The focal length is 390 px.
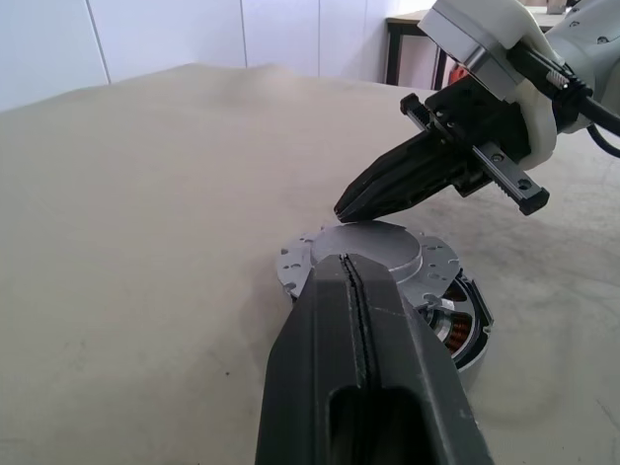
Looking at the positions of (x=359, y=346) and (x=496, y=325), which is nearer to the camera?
(x=359, y=346)

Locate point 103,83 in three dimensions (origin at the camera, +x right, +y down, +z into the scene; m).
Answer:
(-0.325, -0.235, 0.608)

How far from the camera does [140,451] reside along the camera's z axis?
0.417 ft

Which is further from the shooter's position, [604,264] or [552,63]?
[604,264]

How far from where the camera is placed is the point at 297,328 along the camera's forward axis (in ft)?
0.221

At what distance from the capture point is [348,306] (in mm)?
68

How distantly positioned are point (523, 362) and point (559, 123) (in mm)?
118

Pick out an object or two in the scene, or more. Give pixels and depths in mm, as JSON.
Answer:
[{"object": "motor housing", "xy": [457, 336], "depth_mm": 147}]

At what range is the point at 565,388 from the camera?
14.6 cm

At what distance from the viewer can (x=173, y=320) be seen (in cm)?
17.8

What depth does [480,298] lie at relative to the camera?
15.8 centimetres

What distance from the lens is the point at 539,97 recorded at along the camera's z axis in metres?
0.170

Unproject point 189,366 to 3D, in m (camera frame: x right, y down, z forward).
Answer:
(-0.049, 0.055, 0.157)

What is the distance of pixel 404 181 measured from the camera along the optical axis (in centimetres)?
19.7

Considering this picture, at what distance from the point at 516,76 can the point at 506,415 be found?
0.423 ft

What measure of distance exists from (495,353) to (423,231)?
84 mm

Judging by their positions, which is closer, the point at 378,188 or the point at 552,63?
the point at 552,63

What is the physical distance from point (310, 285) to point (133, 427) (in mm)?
101
